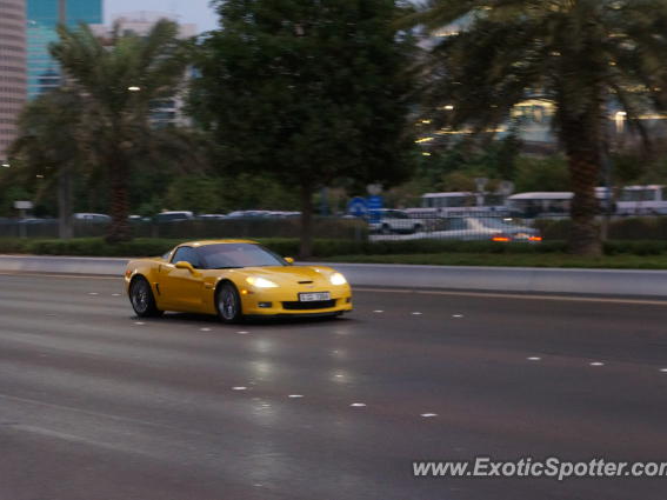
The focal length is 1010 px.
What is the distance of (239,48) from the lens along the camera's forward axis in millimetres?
29728

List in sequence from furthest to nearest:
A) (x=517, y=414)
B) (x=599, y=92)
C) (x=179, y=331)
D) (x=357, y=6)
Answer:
(x=357, y=6)
(x=599, y=92)
(x=179, y=331)
(x=517, y=414)

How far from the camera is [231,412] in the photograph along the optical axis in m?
8.39

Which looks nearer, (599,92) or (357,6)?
(599,92)

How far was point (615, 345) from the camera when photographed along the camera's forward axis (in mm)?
12027

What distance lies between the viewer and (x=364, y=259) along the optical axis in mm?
28813

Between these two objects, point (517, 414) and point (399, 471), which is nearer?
point (399, 471)

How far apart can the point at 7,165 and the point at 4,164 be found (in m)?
13.5

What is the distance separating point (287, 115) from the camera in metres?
30.2

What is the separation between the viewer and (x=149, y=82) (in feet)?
121

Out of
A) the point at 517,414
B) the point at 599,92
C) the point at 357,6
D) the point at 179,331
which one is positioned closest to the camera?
the point at 517,414

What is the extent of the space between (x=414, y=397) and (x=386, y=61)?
2265 centimetres

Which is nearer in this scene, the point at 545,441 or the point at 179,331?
the point at 545,441

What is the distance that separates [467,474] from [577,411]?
213 centimetres

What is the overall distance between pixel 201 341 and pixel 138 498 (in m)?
7.43

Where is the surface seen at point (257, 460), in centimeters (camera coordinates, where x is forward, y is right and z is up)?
(670, -51, -140)

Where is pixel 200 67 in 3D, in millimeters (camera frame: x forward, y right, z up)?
(31240, -4133, 5669)

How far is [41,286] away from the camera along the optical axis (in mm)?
26920

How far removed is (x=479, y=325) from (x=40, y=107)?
87.9ft

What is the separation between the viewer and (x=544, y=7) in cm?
2328

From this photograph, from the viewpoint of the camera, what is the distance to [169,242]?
37010 mm

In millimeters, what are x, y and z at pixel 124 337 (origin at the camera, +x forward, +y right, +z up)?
(14037, -2928, -1217)

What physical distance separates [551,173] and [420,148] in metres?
37.2
